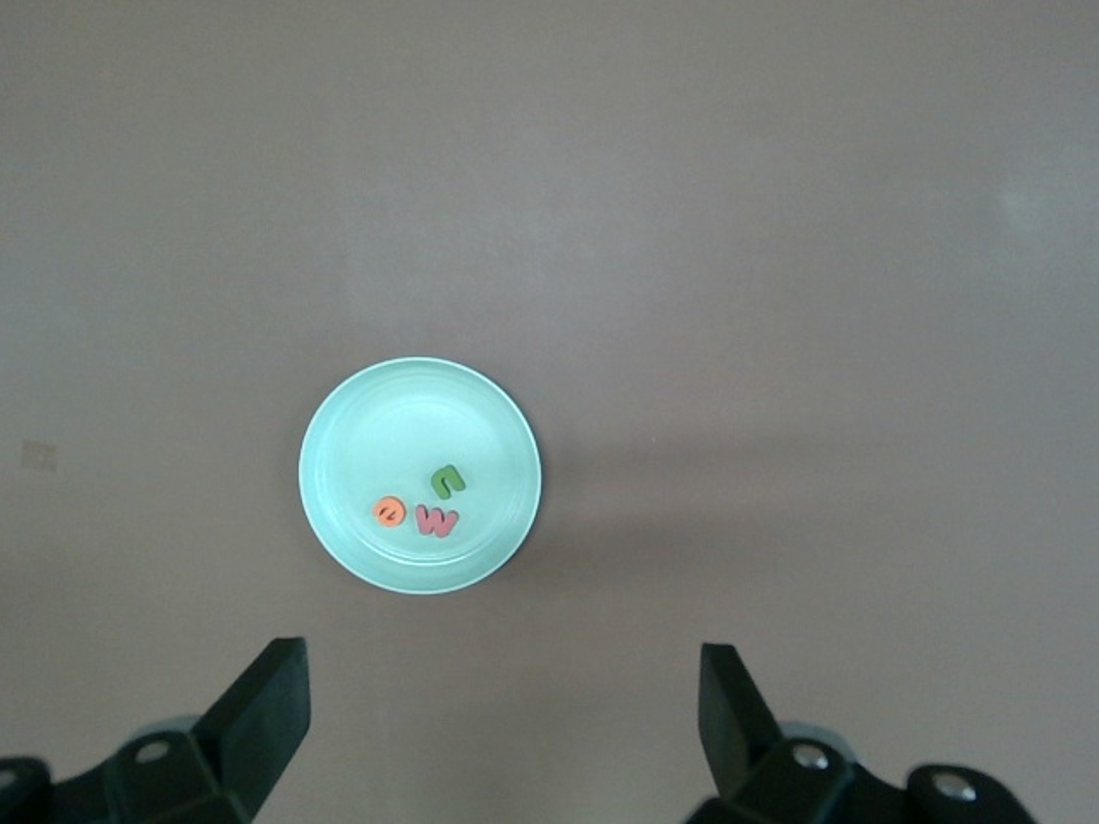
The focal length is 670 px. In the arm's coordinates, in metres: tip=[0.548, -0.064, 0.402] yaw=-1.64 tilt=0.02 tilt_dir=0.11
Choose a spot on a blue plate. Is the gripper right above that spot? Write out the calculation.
Blue plate: at (418, 471)
Going straight down, the gripper lands at: (538, 440)
Gap right in the image ≈ -0.103 m
Gap up in the image ≈ -0.024 m
Image right, in the arm's axes = (cos(yaw), sin(yaw)) = (cos(-1.64), sin(-1.64)) = (-0.069, -0.998)
Image up, in the arm's axes = (-sin(yaw), cos(yaw)) = (0.998, -0.069)
Move = gap right × image right + gap up × image up = -0.103 × (-0.069, -0.998) + (-0.024) × (0.998, -0.069) = (-0.017, 0.104) m
Goal = tip + move = (0.548, -0.064) + (-0.017, 0.104) = (0.531, 0.040) m
Distance to move = √((-0.017)² + 0.104²) = 0.105 m
Lined up (within 0.02 m)? 0.105 ≥ 0.02, so no
